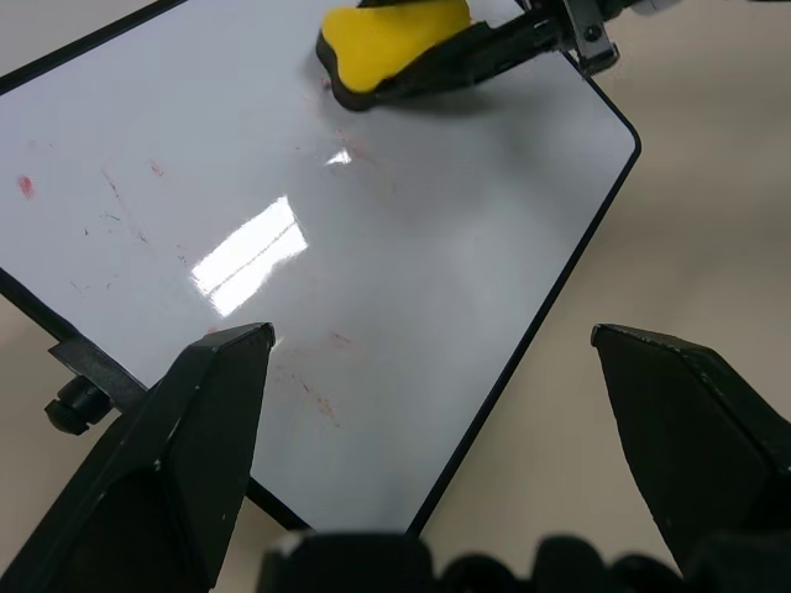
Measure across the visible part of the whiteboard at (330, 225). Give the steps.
Physical size: about 17.7 cm
Edge pixels: (65, 63), (520, 341)
Apparent size = sqrt((520 - 65)^2 + (341 - 63)^2) = 533 px
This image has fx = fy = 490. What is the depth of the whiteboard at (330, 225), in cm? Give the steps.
Depth = focal length * physical size / apparent size = 490 * 17.7 / 533 = 16.3 cm
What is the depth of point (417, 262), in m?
0.183
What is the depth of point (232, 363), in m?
0.080
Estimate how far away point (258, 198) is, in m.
0.162
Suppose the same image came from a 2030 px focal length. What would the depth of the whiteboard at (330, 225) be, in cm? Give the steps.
Depth = focal length * physical size / apparent size = 2030 * 17.7 / 533 = 67.4 cm
